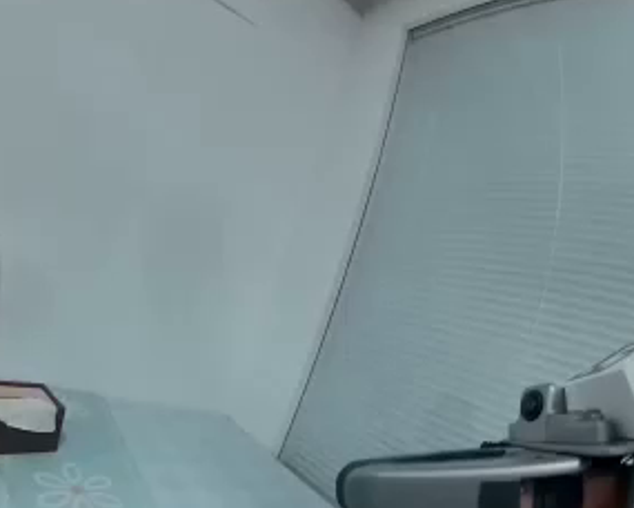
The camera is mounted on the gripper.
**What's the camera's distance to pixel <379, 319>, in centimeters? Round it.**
90

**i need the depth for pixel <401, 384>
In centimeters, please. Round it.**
78

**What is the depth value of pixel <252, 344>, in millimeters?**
1171

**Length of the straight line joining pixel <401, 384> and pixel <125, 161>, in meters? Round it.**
0.96

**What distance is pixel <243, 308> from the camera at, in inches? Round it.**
45

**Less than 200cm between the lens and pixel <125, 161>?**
Yes

